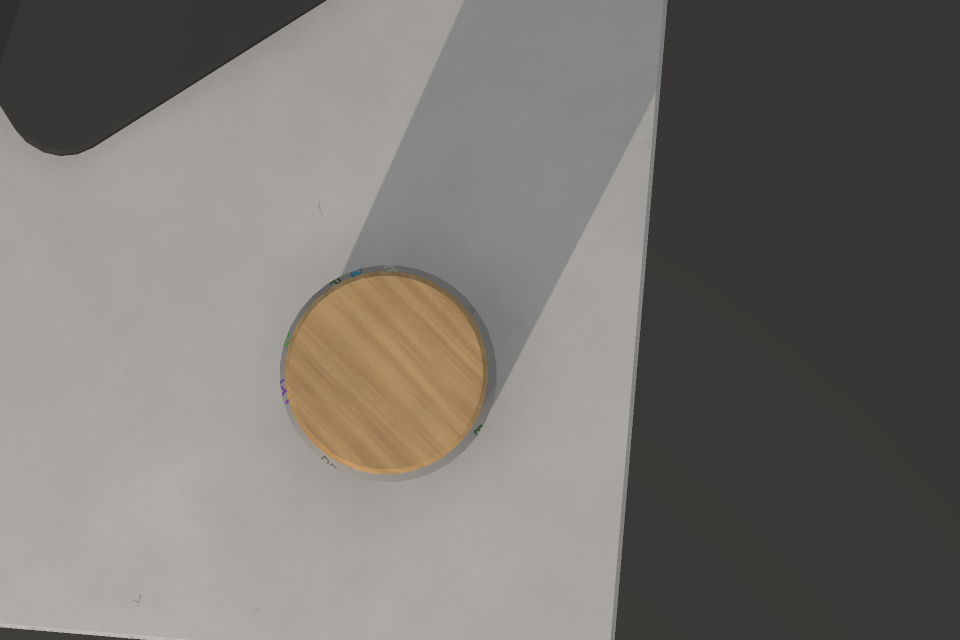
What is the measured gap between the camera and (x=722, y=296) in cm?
182.6

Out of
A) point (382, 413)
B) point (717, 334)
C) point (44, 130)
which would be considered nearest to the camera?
point (382, 413)

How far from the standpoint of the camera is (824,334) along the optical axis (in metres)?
1.82

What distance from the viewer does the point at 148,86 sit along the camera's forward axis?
1117 millimetres

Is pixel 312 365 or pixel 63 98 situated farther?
pixel 63 98

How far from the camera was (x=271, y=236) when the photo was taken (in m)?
1.12

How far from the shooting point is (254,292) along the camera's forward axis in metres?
1.12

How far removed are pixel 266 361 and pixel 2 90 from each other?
0.17 metres

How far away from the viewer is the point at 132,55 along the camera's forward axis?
1.12m

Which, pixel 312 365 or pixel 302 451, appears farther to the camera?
pixel 302 451

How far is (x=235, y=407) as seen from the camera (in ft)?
3.68

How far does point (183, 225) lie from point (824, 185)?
2.660 ft

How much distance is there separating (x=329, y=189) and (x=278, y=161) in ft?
0.09

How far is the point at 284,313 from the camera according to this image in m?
1.12

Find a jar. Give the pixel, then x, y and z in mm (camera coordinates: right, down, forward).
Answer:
(388,373), at (-37, 21, 969)

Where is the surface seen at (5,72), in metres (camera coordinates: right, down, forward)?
(-0.219, -0.114, 1.118)

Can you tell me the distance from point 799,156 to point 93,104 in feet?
2.71

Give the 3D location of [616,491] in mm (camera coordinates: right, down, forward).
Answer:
(63, 79, 1119)
